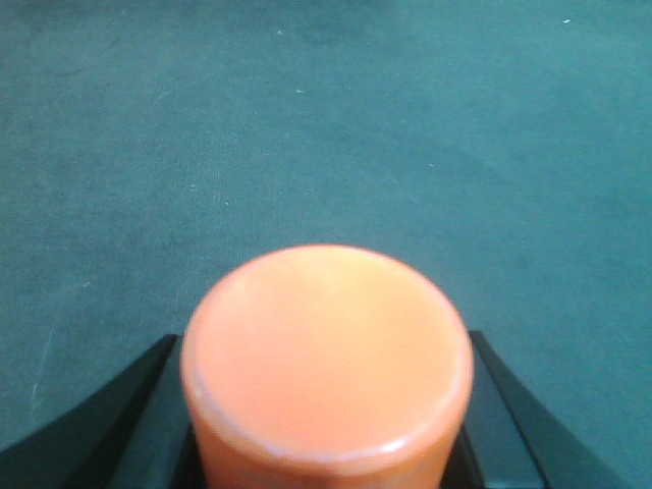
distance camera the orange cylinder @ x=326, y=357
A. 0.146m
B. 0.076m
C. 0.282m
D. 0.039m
B
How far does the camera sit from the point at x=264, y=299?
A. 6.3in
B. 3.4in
B
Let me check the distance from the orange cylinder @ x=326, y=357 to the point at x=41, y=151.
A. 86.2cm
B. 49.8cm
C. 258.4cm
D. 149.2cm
B
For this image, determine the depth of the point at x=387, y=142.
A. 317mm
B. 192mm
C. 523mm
C
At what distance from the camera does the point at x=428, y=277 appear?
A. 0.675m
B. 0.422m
B
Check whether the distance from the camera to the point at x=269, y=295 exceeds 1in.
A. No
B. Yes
B
